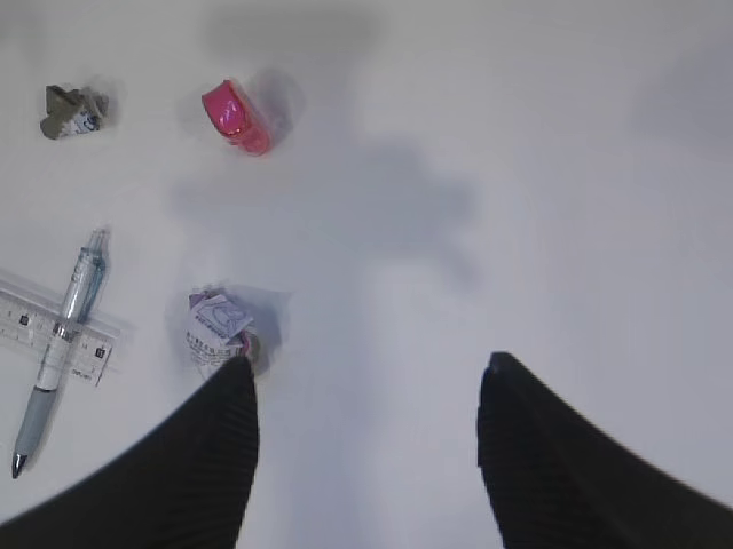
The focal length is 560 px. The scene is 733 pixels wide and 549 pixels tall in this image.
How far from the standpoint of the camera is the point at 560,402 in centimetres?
9.5

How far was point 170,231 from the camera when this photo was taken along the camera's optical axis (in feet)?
1.08

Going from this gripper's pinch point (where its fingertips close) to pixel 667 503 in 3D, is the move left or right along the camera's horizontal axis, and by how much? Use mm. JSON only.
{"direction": "right", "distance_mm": 36}

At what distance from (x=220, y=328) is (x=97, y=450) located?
11.6cm

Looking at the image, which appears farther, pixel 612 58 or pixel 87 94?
pixel 87 94

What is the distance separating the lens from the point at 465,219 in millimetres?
310

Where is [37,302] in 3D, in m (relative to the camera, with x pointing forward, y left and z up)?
(0.337, 0.197, -0.030)

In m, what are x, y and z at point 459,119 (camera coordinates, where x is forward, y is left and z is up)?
(0.313, -0.051, 0.074)

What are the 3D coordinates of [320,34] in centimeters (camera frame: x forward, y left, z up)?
(32.5, 2.8, 12.5)

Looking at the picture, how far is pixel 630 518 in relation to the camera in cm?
6.4

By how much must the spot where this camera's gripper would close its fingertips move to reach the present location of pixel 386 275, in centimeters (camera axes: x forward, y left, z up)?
(19.3, -1.1, 1.3)

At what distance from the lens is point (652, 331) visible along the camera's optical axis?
297 mm

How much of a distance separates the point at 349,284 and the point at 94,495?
0.25m

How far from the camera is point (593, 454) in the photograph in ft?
0.26

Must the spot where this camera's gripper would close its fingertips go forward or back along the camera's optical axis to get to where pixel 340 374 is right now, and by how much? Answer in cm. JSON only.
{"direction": "forward", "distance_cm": 19.4}

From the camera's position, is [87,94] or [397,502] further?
[87,94]

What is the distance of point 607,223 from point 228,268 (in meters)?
0.21

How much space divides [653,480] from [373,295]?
0.802 feet

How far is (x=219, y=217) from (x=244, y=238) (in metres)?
0.02

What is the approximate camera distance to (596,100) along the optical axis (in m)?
0.30

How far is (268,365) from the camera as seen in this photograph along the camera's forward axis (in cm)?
32.0

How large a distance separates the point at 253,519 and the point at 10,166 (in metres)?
0.26

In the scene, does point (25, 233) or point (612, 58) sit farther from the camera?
point (25, 233)

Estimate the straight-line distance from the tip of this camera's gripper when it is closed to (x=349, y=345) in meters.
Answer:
0.20

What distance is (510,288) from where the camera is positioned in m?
0.31
